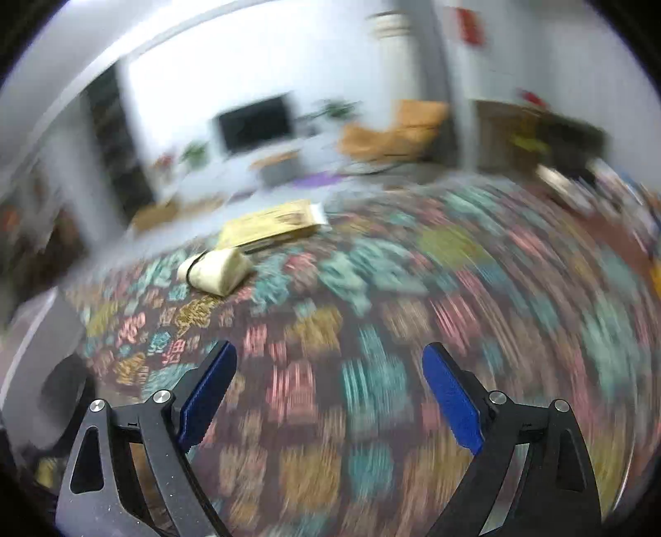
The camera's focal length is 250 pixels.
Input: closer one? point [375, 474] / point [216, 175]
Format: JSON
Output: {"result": "point [375, 474]"}
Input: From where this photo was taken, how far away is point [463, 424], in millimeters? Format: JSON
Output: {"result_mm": 64}
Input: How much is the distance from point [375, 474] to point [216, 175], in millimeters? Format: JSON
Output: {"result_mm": 3022}
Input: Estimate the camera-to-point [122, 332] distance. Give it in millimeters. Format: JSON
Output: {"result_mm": 316}
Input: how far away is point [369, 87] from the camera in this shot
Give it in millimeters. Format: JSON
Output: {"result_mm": 2219}
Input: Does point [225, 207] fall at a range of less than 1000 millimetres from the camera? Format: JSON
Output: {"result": false}
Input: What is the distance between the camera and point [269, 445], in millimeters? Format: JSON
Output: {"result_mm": 168}
